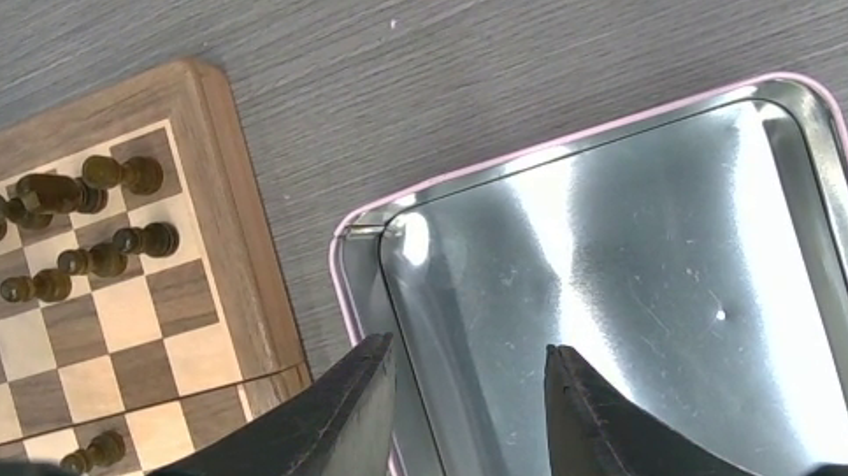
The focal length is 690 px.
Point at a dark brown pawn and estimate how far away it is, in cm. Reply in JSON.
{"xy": [139, 174], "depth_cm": 29.6}
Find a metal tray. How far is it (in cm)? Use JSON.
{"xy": [685, 241], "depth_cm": 27.8}
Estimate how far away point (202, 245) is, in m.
0.300
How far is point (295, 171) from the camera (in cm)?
31.5
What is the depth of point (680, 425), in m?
0.285
